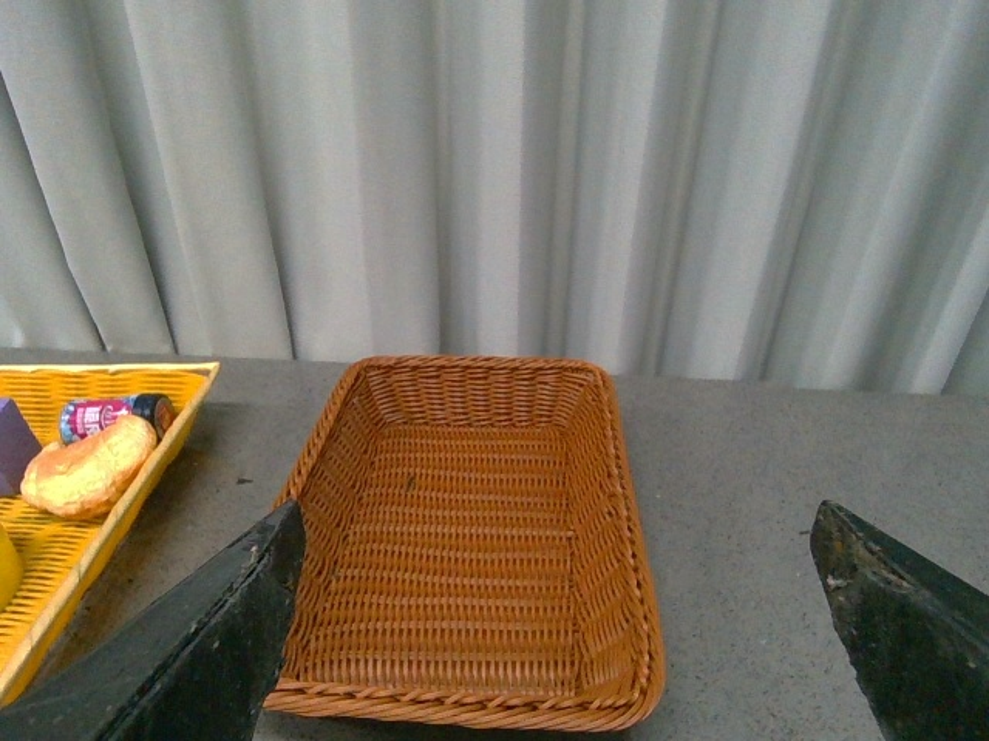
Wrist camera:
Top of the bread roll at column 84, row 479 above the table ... 5.9 centimetres
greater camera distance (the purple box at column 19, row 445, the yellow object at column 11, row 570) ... the purple box
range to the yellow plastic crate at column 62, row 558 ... 45.1 centimetres
